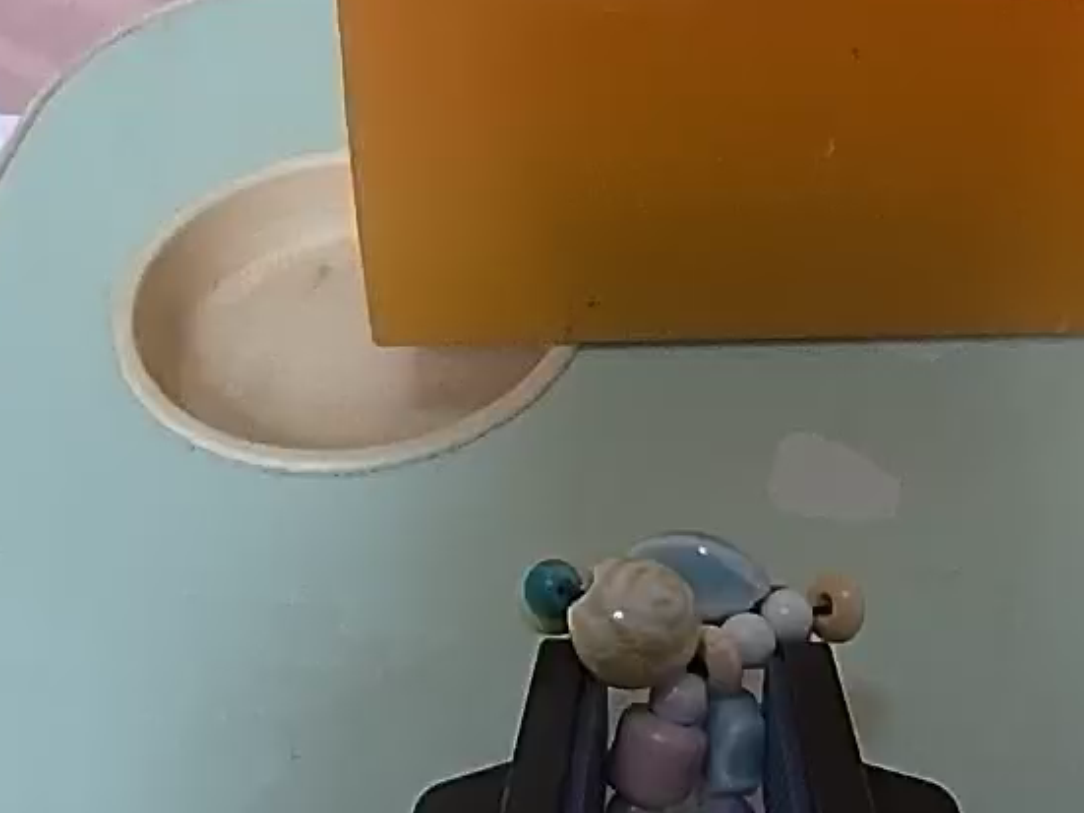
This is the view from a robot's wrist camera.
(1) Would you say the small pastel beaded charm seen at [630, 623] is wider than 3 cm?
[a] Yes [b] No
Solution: b
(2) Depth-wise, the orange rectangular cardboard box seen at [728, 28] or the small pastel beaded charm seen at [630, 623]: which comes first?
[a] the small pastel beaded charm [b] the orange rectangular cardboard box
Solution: a
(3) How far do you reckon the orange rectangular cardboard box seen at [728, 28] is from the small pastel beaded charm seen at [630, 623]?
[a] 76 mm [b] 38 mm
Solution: a
